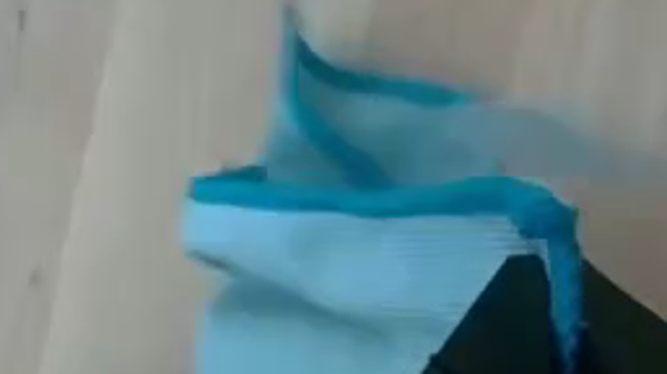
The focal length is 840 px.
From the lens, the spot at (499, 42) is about 24 centimetres away.
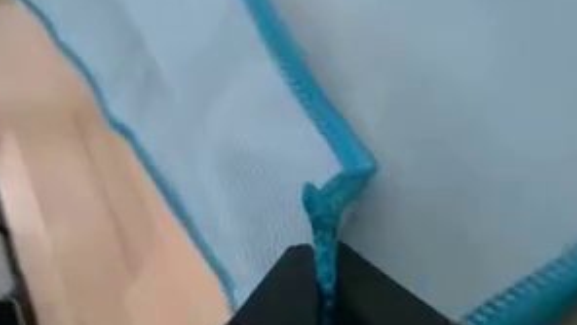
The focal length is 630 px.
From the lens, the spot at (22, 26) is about 42 centimetres away.
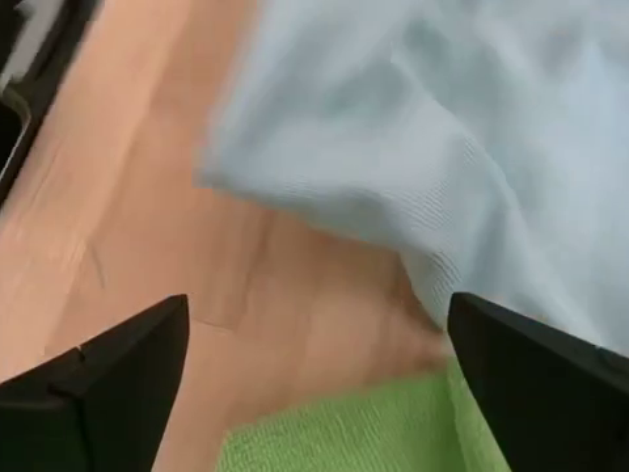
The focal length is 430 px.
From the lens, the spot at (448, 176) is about 15 centimetres away.
